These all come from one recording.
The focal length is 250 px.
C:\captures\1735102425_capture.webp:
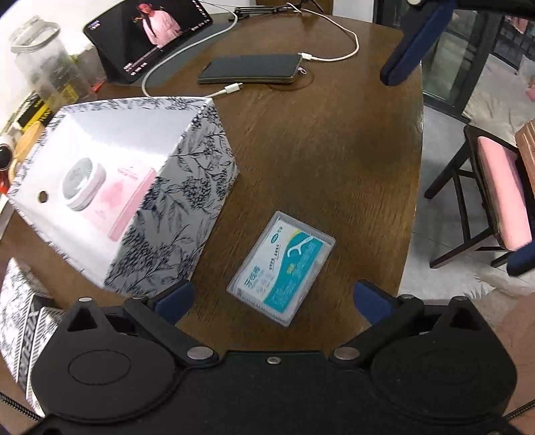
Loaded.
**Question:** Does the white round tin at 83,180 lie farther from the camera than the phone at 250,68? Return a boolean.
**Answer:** False

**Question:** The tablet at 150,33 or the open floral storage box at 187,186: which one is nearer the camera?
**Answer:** The open floral storage box

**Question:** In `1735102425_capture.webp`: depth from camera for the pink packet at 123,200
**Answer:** Approximately 0.253 m

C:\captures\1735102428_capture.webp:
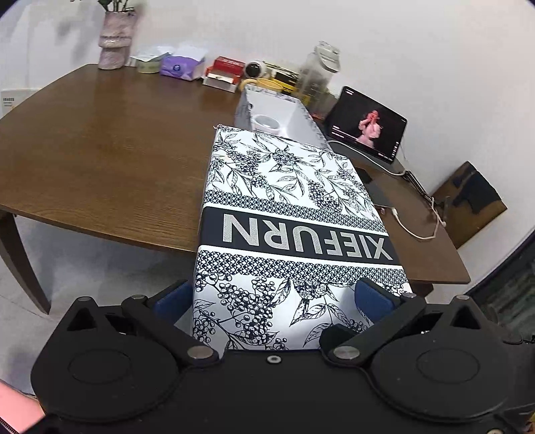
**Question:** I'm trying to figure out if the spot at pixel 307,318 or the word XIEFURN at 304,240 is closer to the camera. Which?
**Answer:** The spot at pixel 307,318

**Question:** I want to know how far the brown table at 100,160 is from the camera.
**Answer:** Approximately 0.330 m

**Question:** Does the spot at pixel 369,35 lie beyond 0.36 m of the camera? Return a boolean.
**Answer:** True

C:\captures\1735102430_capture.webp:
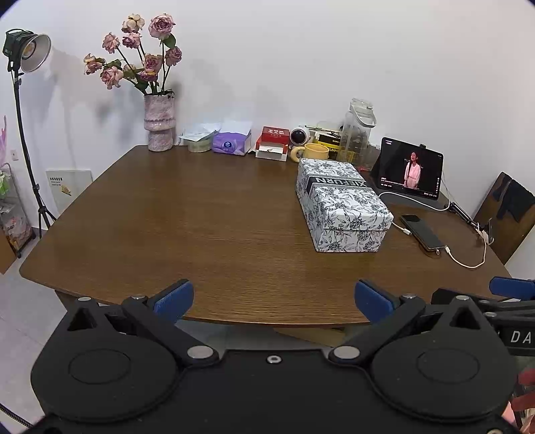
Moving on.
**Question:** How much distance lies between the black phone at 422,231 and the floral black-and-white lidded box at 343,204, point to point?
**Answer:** Approximately 0.293 m

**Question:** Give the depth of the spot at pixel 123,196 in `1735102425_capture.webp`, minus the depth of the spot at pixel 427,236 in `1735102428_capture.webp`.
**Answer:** -0.289 m

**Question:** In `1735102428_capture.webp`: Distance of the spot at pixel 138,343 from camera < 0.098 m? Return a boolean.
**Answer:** True

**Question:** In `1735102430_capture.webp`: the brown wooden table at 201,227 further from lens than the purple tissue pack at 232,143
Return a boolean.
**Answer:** False

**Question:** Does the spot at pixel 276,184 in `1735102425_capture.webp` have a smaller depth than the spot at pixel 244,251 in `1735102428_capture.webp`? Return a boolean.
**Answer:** False

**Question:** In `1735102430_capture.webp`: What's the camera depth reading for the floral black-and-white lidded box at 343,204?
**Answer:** Approximately 0.457 m

